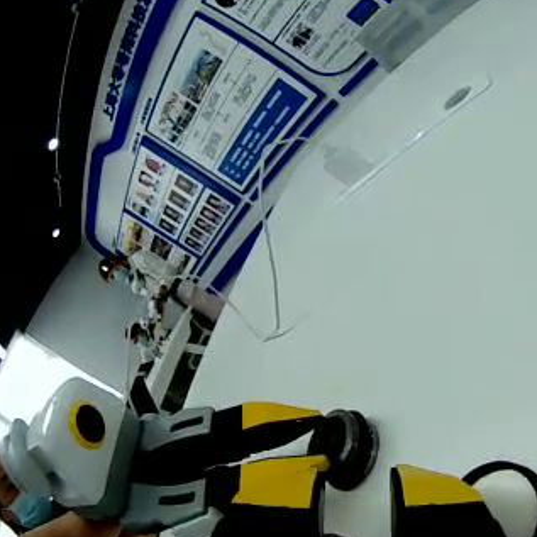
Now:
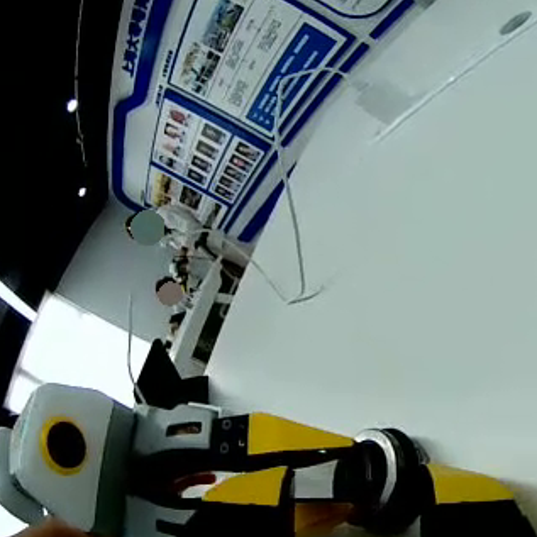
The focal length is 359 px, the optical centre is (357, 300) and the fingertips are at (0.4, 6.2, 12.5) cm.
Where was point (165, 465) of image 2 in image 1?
[176, 450]
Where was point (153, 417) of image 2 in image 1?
[157, 420]
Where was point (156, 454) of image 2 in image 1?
[162, 447]
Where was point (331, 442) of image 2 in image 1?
[305, 414]
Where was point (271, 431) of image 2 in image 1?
[261, 411]
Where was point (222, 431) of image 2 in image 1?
[221, 419]
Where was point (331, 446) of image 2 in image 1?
[305, 416]
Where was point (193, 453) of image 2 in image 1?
[197, 438]
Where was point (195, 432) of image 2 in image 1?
[197, 424]
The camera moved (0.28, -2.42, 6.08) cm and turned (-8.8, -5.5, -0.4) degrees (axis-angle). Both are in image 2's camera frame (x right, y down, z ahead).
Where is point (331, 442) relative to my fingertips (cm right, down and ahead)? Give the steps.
Match in image 1: (305, 414)
Lens distortion: small
Corrected for the turn = (305, 414) rotated by (8.8, 5.5, 0.4) degrees = (341, 355)
Parallax in y = 355 - 442 = -87 px
Pixels from centre = 355 - 300 = 55 px
Depth = (focal length * move down - pixels from centre * move ahead) / parallax = (359 * (-2.42) - 55 * 6.08) / (-87) = (-868.78 - 334.4) / (-87) = -1203.18 / (-87) = 13.8 cm
Right of the camera ~ -1.1 cm
Down from the camera ~ 5.8 cm
Offset = (right, down, depth) - fingertips = (-1.1, 5.8, 13.8) - (0.4, 6.2, 12.5) = (-1.5, -0.4, 1.3) cm
Between the fingers? maybe
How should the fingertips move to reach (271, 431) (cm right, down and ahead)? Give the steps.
Match in image 1: (261, 411)
Lens distortion: large, but it has little effect on this depth
Corrected for the turn = (261, 411) rotated by (8.8, 5.5, 0.4) degrees = (299, 351)
Parallax in y = 351 - 431 = -80 px
Pixels from centre = 351 - 300 = 51 px
Depth = (focal length * move down - pixels from centre * move ahead) / parallax = (359 * (-2.42) - 51 * 6.08) / (-80) = (-868.78 - 310.08) / (-80) = -1178.86 / (-80) = 14.7 cm
Right of the camera ~ -3.8 cm
Down from the camera ~ 5.8 cm
Offset = (right, down, depth) - fingertips = (-3.8, 5.8, 14.7) - (0.4, 6.2, 12.5) = (-4.2, -0.4, 2.2) cm
Between the fingers? no
